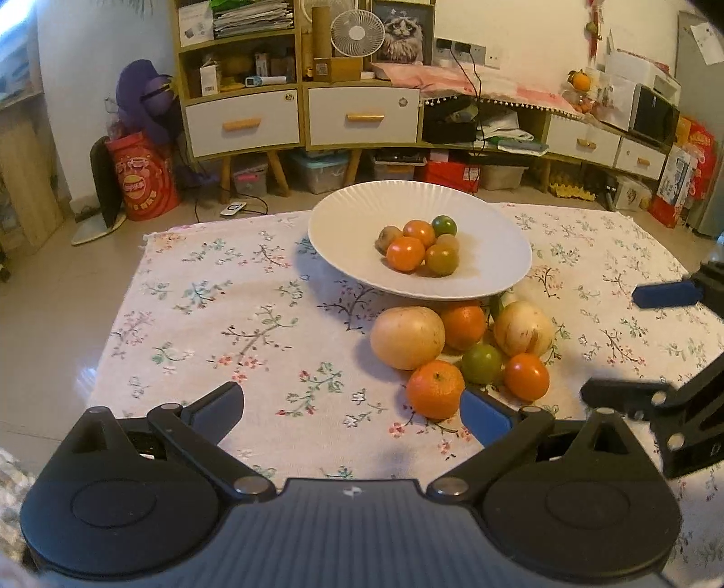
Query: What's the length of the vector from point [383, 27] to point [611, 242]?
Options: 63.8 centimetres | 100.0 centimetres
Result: 100.0 centimetres
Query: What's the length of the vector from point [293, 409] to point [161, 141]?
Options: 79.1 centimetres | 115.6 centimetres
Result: 115.6 centimetres
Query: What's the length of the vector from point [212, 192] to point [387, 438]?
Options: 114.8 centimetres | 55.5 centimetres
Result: 114.8 centimetres
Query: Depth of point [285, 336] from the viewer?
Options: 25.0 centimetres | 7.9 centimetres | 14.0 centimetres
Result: 25.0 centimetres
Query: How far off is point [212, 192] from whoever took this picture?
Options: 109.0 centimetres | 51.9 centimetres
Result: 109.0 centimetres
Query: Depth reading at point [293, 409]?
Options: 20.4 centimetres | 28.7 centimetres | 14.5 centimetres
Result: 20.4 centimetres
